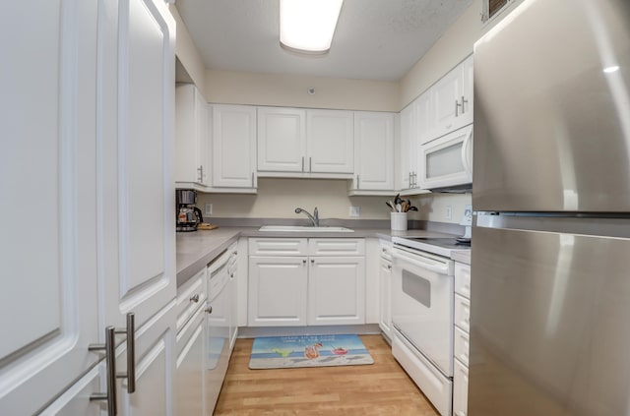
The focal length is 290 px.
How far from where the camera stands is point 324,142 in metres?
2.78

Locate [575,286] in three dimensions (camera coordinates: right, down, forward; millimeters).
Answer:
(556, 168, 613)

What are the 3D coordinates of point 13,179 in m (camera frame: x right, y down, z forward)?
(-0.33, -0.03, 0.32)

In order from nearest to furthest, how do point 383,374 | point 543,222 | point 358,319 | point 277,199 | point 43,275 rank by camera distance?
1. point 43,275
2. point 543,222
3. point 383,374
4. point 358,319
5. point 277,199

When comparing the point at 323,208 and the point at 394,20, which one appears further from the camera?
the point at 323,208

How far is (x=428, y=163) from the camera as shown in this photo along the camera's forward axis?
87.0 inches

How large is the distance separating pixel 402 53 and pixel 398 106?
0.57 metres

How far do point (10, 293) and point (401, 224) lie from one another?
8.59ft

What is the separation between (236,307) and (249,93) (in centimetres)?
192

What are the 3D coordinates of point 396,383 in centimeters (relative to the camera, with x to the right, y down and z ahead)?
(52, 112, 184)

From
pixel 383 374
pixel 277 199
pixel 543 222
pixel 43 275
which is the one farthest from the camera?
pixel 277 199

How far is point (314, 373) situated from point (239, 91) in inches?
96.1

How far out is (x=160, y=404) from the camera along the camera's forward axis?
0.74 m

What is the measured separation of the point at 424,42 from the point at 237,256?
7.38 ft

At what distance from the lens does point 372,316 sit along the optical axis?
2492 mm

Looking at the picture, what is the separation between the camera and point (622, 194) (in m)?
0.54

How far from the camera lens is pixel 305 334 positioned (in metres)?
2.49

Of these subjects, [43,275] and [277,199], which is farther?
[277,199]

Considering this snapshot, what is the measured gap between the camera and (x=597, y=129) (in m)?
0.58

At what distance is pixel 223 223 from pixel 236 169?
0.60 metres

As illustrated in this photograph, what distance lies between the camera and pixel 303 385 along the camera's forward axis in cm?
182

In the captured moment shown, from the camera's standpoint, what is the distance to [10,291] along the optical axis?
314 millimetres
